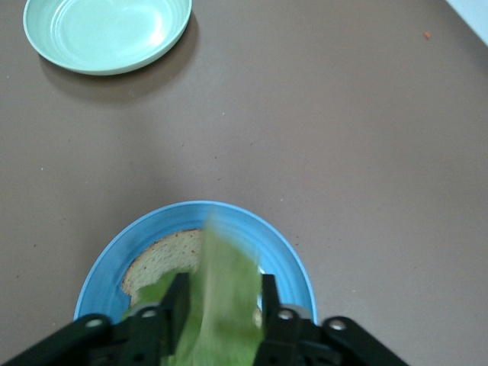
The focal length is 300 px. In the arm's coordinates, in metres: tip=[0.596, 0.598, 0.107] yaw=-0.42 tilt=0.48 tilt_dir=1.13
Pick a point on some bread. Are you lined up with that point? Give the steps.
Bread: pixel (164, 255)
Spot straight below the gripper: (227, 291)
Error right in the image ≈ -0.058 m
Error up in the image ≈ 0.031 m
Image right, in the arm's axes = (cos(yaw), sin(yaw)) = (cos(-0.42), sin(-0.42)) = (0.913, -0.408)
Image up, in the arm's axes = (-sin(yaw), cos(yaw)) = (0.408, 0.913)
Move = error right · image right + error up · image up = -0.058 · (0.913, -0.408) + 0.031 · (0.408, 0.913) = (-0.040, 0.052) m
Goal = tip + move = (0.596, 0.598) + (-0.040, 0.052) = (0.556, 0.650) m
Length of the move = √((-0.040)² + 0.052²) = 0.066 m
Lined up (within 0.02 m)? 0.066 ≥ 0.02, so no
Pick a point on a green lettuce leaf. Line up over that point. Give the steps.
Green lettuce leaf: pixel (226, 283)
Spot straight below the gripper: (227, 291)
Error right in the image ≈ 0.000 m
Error up in the image ≈ 0.005 m
Image right, in the arm's axes = (cos(yaw), sin(yaw)) = (cos(-0.42), sin(-0.42)) = (0.913, -0.408)
Image up, in the arm's axes = (-sin(yaw), cos(yaw)) = (0.408, 0.913)
Move = error right · image right + error up · image up = 0.000 · (0.913, -0.408) + 0.005 · (0.408, 0.913) = (0.002, 0.005) m
Goal = tip + move = (0.596, 0.598) + (0.002, 0.005) = (0.598, 0.603) m
Length of the move = √(0.002² + 0.005²) = 0.005 m
Lined up already (within 0.02 m)? 0.005 < 0.02, so yes
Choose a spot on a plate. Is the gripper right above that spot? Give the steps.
Plate: pixel (289, 259)
Spot straight below the gripper: (227, 291)
Error right in the image ≈ 0.052 m
Error up in the image ≈ 0.026 m
Image right, in the arm's axes = (cos(yaw), sin(yaw)) = (cos(-0.42), sin(-0.42)) = (0.913, -0.408)
Image up, in the arm's axes = (-sin(yaw), cos(yaw)) = (0.408, 0.913)
Move = error right · image right + error up · image up = 0.052 · (0.913, -0.408) + 0.026 · (0.408, 0.913) = (0.058, 0.003) m
Goal = tip + move = (0.596, 0.598) + (0.058, 0.003) = (0.654, 0.601) m
Length of the move = √(0.058² + 0.003²) = 0.058 m
Lined up (within 0.02 m)? 0.058 ≥ 0.02, so no
